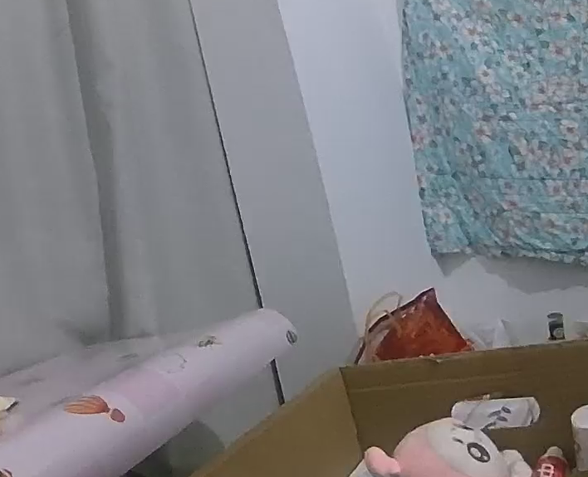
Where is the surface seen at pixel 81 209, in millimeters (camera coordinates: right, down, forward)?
(-488, -79, 1390)

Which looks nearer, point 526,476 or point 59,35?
point 526,476

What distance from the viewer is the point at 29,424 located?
0.750m

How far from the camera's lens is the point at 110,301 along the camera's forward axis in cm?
141.9

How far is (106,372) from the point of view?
101.2 cm

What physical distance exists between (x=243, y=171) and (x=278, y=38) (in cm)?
34.5

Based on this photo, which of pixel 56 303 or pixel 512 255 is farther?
pixel 512 255

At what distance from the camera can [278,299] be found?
61.05 inches

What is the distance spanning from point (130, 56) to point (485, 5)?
3.220 ft

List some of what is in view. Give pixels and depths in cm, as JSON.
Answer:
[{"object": "pink balloon-print roll", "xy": [79, 421], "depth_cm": 75.1}, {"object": "pink round plush", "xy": [445, 474], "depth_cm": 38.6}]

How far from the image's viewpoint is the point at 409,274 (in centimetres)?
168.4

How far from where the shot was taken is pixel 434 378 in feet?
1.648

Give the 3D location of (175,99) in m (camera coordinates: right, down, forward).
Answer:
(-0.291, -0.354, 1.521)

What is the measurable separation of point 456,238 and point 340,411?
136.5cm

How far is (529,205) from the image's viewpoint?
1654 millimetres

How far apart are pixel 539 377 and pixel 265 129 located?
1141mm

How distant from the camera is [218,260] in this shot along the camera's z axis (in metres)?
1.542
